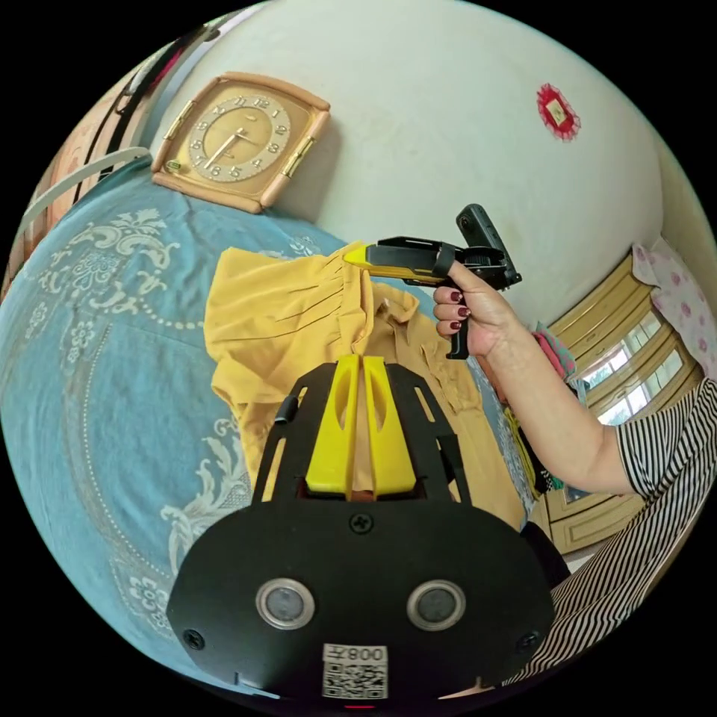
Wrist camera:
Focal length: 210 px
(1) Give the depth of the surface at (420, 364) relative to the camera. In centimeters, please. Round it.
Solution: 54 cm
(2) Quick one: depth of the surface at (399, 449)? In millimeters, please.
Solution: 72 mm
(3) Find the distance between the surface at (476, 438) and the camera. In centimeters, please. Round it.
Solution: 52 cm
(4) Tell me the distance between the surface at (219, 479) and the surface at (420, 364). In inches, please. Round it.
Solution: 20 in
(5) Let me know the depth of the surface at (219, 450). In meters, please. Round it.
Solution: 0.18 m
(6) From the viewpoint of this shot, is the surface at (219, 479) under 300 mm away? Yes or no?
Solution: yes
